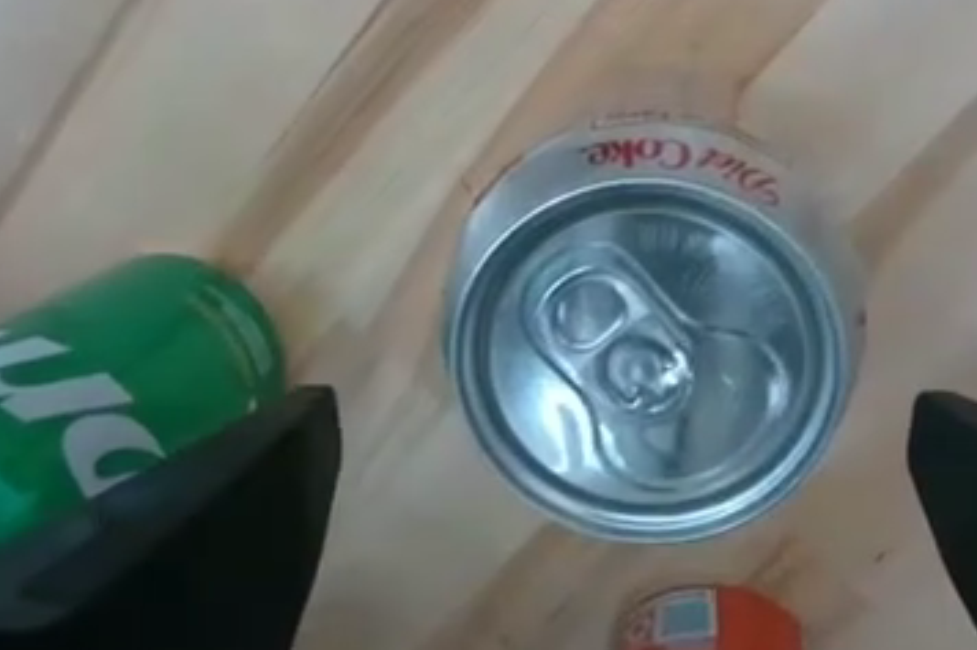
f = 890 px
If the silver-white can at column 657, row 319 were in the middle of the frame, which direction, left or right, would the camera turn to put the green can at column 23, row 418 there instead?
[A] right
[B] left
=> [B] left
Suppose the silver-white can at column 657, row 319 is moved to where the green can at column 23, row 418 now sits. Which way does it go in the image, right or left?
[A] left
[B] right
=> [A] left
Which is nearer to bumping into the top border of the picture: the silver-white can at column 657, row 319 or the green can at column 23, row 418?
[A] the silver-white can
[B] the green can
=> [A] the silver-white can
